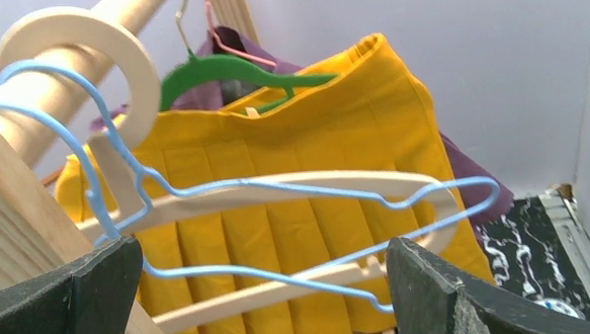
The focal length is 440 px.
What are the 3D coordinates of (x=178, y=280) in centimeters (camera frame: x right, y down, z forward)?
(-13.8, 13.5, 50.8)

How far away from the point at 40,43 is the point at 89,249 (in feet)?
0.35

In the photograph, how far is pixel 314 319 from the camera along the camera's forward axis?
575 millimetres

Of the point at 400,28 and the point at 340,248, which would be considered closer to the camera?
the point at 340,248

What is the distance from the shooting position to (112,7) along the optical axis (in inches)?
10.70

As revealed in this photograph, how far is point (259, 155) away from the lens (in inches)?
17.12

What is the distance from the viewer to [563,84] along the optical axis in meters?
0.69

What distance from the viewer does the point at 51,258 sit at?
15.0cm

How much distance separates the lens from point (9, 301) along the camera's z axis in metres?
0.08

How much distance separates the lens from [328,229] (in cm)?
49.1

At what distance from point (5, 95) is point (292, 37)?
569 millimetres

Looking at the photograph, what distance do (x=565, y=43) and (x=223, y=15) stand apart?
0.49 metres

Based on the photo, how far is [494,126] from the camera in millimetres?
754

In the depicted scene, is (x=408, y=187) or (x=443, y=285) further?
(x=408, y=187)

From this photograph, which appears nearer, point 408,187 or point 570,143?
point 408,187

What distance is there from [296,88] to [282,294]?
0.642 feet

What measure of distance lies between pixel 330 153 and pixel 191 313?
8.19 inches

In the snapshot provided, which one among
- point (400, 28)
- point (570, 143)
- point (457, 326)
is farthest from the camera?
point (570, 143)

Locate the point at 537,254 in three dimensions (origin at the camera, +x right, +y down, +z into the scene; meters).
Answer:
(0.389, 0.140, 0.700)

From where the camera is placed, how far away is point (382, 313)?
593 mm

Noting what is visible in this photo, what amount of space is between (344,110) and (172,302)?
1.015ft

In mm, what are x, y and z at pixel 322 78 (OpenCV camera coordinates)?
(25, -82, 416)

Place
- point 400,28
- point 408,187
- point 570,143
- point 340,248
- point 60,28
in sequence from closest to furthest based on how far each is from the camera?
point 60,28
point 408,187
point 340,248
point 400,28
point 570,143
